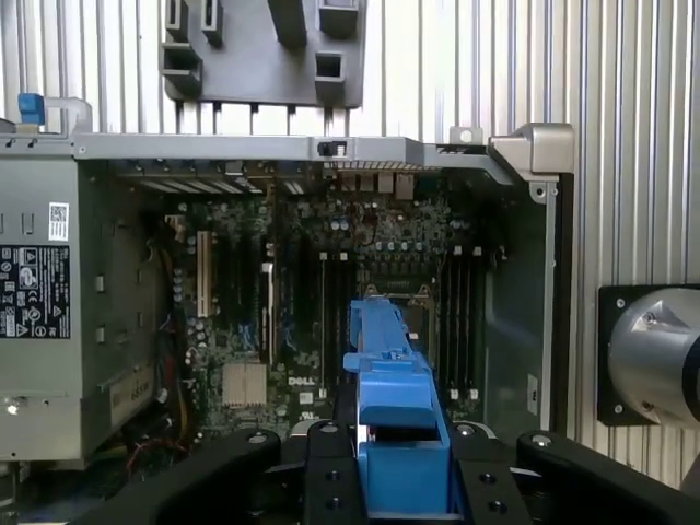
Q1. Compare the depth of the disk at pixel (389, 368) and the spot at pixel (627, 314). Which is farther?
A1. the spot at pixel (627, 314)

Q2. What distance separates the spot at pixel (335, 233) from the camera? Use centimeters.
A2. ~44.6 centimeters

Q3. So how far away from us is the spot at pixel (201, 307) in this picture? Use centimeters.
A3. ~43.4 centimeters

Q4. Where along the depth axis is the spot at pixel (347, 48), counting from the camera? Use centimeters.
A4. ~45.4 centimeters

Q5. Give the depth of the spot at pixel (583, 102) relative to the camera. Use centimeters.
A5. ~47.0 centimeters

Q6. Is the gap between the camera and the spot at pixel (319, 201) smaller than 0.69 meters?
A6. yes

